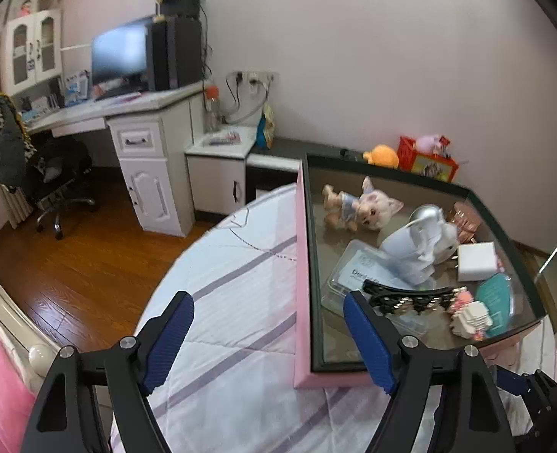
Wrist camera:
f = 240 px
1. Under 80mm from the camera, the point at <425, 235>?
[A] Yes
[B] No
B
2. I want to know how far the point at <424, 145> is from the camera.
[A] 2111mm
[B] 1026mm
[C] 499mm
B
3. So how far away from us is the point at <199, 223> in this picture?
[A] 1301mm
[B] 6498mm
[C] 3802mm
[D] 2224mm
A
4. So how far away from us is the point at <334, 309> in this picture?
[A] 543mm
[B] 173mm
[C] 98mm
[D] 307mm
B
5. What's the distance to the point at <391, 100> from the camera position?
[A] 1051mm
[B] 219mm
[C] 480mm
[D] 100mm
A
6. which of the point at <163, 292> and the point at <355, 86> does the camera see from farther away
[A] the point at <355, 86>
[B] the point at <163, 292>
A
7. How far are the point at <163, 292> and the point at <391, 100> from each other?
[A] 670mm
[B] 1361mm
B
